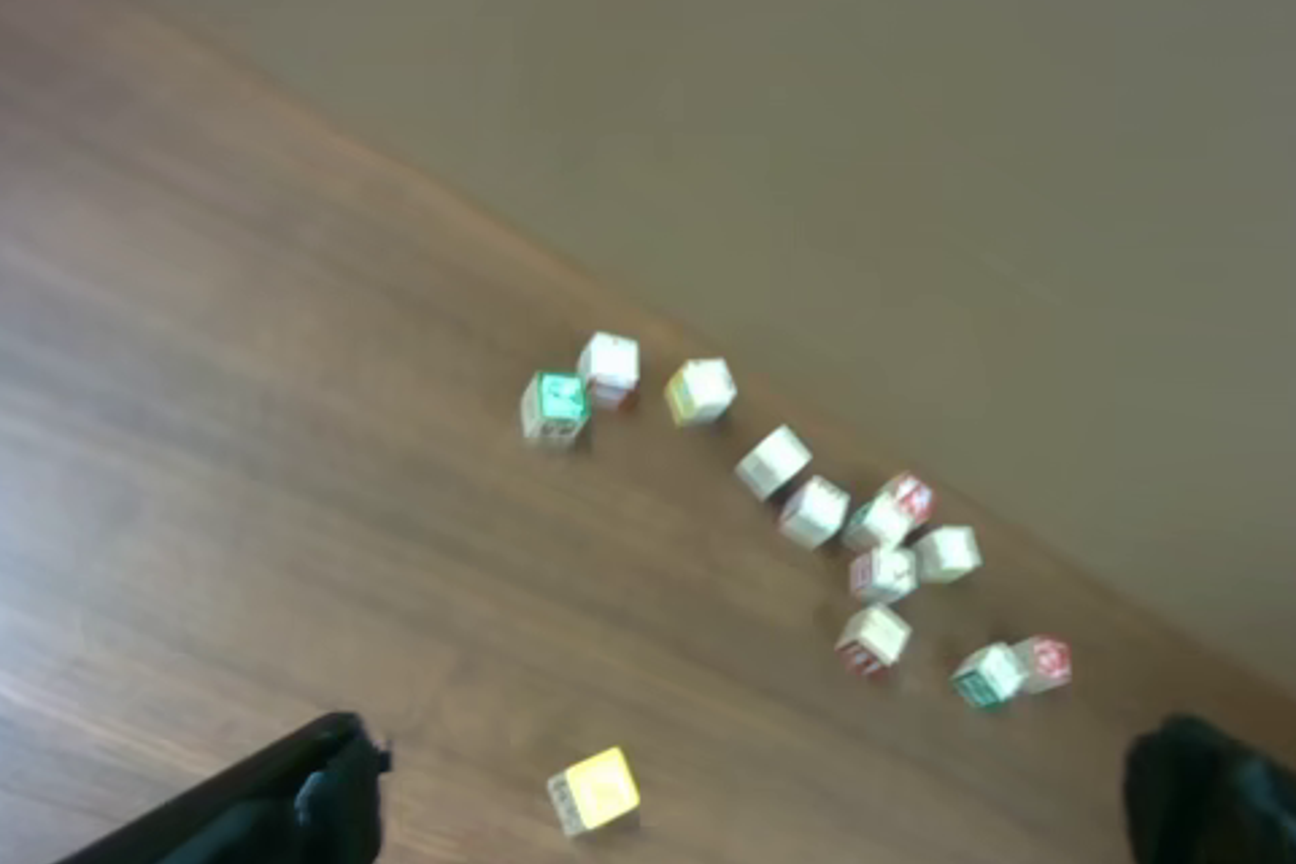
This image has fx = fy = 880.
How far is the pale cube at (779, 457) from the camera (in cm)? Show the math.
Real span: about 4.6 cm
Opposite edges: (749, 488), (797, 440)
Span in the image = sqrt((797 - 749)^2 + (488 - 440)^2) = 68 px
Depth = focal length * real span / span in the image = 880 * 4.6 / 68 = 59.5 cm
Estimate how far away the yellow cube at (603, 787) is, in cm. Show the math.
Real span: about 3.9 cm
Opposite edges: (557, 811), (630, 774)
Span in the image = sqrt((630 - 557)^2 + (811 - 774)^2) = 82 px
Depth = focal length * real span / span in the image = 880 * 3.9 / 82 = 41.9 cm
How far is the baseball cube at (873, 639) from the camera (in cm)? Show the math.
Real span: about 4.5 cm
Opposite edges: (849, 669), (895, 615)
Span in the image = sqrt((895 - 849)^2 + (669 - 615)^2) = 71 px
Depth = focal length * real span / span in the image = 880 * 4.5 / 71 = 55.8 cm
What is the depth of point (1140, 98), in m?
0.44
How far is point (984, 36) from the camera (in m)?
0.44
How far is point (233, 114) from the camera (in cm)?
53.4
